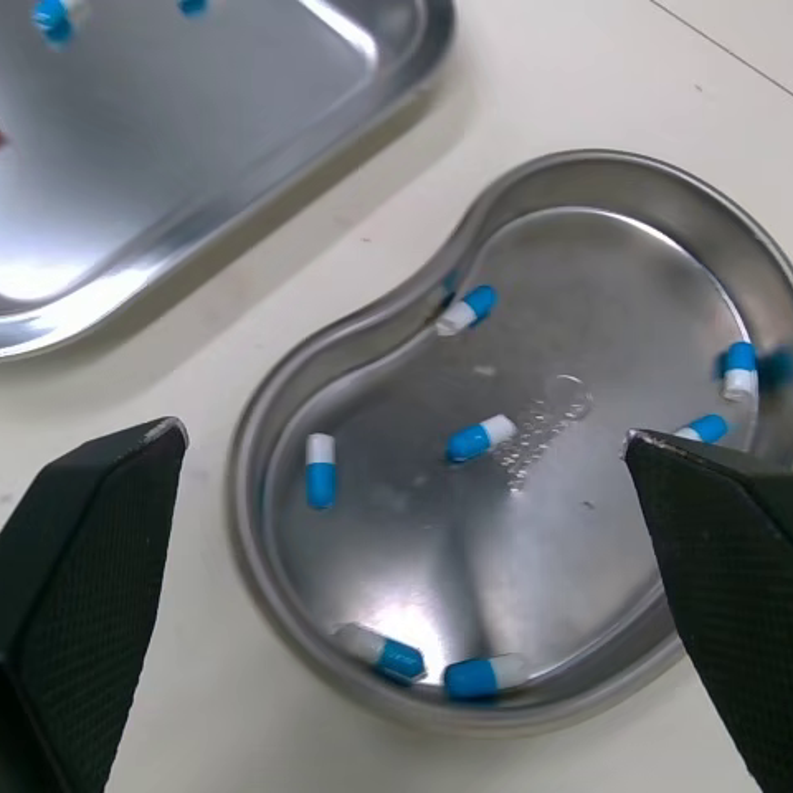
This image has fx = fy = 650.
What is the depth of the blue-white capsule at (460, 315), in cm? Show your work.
Physical span ≈ 2.2 cm
Edge pixels: (438, 331), (496, 292)
Span in pixels = √((496 - 438)² + (331 - 292)²) = 70 px
Depth = focal length × physical span / span in pixels = 650 × 2.2 / 70 = 20.4 cm
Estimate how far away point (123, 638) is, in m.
0.074
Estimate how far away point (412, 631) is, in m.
0.163
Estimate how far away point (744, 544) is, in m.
0.072
